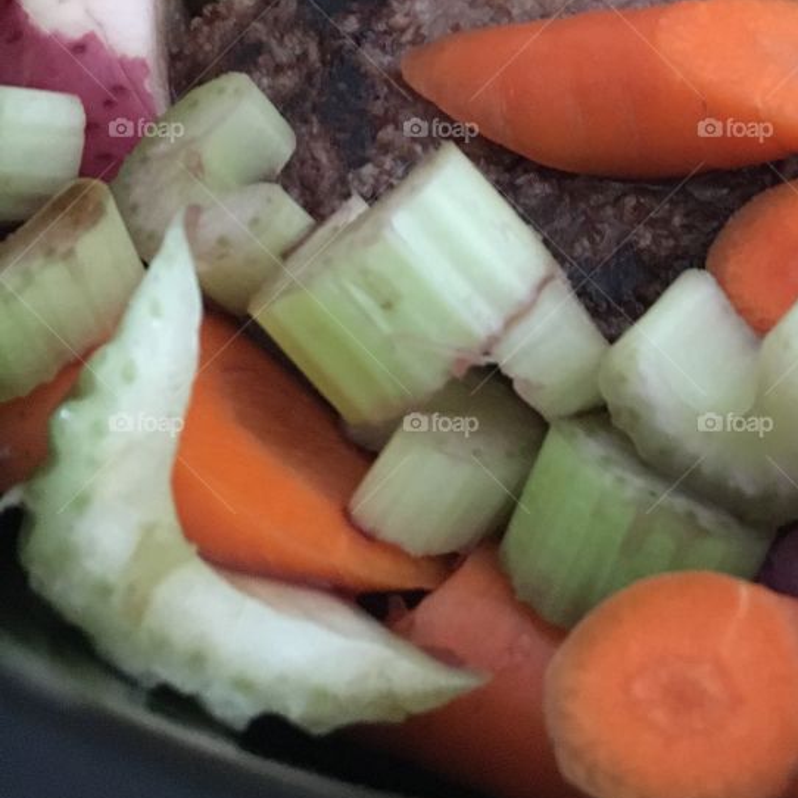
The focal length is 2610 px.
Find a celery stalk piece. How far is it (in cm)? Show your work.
Position in the image: (161, 569)
Opposite edges: (78, 385), (323, 728)
Span in pixels = sqrt((323 - 78)**2 + (728 - 385)**2) = 422 px
Real span ~ 5.0 cm
Distance = focal length * real span / span in pixels = 2610 * 5.0 / 422 = 30.9 cm
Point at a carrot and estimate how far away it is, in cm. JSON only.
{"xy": [680, 84], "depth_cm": 35.2}
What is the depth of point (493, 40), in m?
0.368
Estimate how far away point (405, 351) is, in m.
0.343
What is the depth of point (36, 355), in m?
0.339
